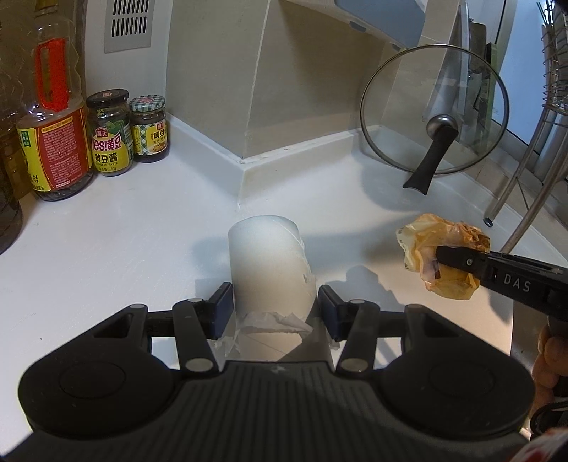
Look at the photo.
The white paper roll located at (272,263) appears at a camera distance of 0.150 m.
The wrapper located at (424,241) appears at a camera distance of 0.200 m.
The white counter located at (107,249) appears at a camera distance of 0.255 m.
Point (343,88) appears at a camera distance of 0.399 m.
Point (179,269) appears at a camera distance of 0.260 m.
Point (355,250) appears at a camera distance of 0.332 m.
